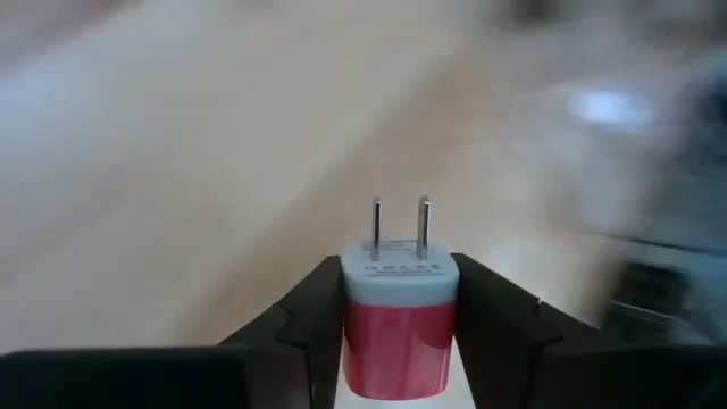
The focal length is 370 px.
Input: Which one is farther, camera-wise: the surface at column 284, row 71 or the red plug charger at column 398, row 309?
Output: The surface at column 284, row 71 lies farther out.
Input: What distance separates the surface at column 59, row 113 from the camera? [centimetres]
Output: Roughly 11.3 cm.
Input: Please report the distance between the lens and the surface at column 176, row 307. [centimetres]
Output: I'd say 13.2 cm.
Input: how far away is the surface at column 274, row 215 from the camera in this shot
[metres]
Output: 0.153 m from the camera.
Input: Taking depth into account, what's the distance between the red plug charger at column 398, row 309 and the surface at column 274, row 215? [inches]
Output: I'd say 3.2 in.
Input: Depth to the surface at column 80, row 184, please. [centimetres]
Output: The surface at column 80, row 184 sits about 11.6 cm away.
